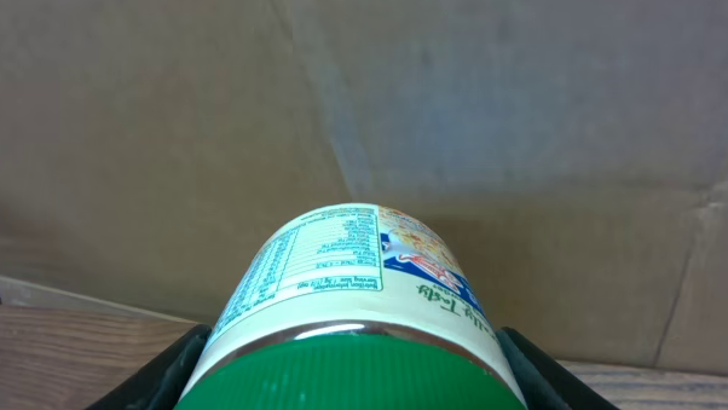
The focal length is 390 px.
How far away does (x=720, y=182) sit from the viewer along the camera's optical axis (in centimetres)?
13.7

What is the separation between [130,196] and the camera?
27.2 cm

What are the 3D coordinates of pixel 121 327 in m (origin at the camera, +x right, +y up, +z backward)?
(-0.227, -0.114, -0.366)

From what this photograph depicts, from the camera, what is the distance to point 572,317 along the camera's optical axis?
205mm

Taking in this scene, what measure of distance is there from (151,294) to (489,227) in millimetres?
325

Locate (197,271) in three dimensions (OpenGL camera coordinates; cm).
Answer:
(-13.0, -5.2, -30.7)

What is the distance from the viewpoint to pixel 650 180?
14.5 cm

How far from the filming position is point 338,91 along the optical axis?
16.2cm

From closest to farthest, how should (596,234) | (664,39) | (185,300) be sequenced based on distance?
(664,39)
(596,234)
(185,300)

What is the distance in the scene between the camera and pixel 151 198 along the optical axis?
0.867 ft

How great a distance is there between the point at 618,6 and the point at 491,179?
0.242ft

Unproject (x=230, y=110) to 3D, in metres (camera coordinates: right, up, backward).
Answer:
(-0.065, 0.046, -0.190)

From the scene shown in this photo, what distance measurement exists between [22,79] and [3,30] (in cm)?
2.9

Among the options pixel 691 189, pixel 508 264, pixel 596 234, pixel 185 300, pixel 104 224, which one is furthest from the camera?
pixel 185 300

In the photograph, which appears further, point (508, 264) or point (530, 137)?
point (508, 264)

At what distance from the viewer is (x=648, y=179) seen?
14.4 centimetres

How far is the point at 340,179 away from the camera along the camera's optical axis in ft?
0.635

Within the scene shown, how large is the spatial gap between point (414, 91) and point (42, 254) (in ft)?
1.506

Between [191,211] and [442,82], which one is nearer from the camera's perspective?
[442,82]

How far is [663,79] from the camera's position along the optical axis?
0.401ft

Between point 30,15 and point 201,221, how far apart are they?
0.138m

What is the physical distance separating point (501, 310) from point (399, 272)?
16.3cm

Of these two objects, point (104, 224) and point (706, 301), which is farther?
point (104, 224)
